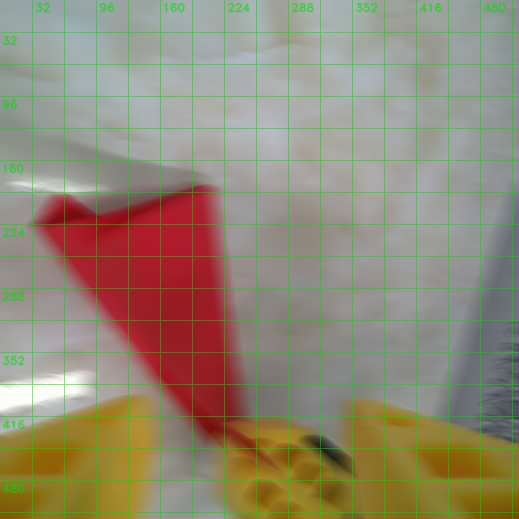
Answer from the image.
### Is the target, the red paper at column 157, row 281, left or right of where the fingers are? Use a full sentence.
The side of the gripper that the red paper at column 157, row 281 is on is the left.

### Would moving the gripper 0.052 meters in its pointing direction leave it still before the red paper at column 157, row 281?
yes

